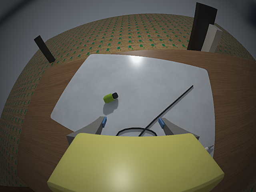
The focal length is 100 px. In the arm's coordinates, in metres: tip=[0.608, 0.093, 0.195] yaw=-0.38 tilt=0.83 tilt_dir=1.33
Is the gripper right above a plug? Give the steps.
Plug: pixel (110, 97)
Spot straight below the gripper: (136, 133)
Offset right in the image ~ -0.063 m
Offset up in the image ~ 0.088 m
Image right, in the arm's axes = (cos(yaw), sin(yaw)) = (cos(-0.38), sin(-0.38)) = (0.929, -0.371)
Image up, in the arm's axes = (-sin(yaw), cos(yaw)) = (0.371, 0.929)
Move = offset right * image right + offset up * image up = -0.063 * (0.929, -0.371) + 0.088 * (0.371, 0.929) = (-0.026, 0.105) m
Goal = tip + move = (0.608, 0.093) + (-0.026, 0.105) = (0.582, 0.198) m
Length of the move = sqrt((-0.026)**2 + 0.105**2) = 0.108 m
Lined up (within 0.02 m)? 0.108 >= 0.02, so no
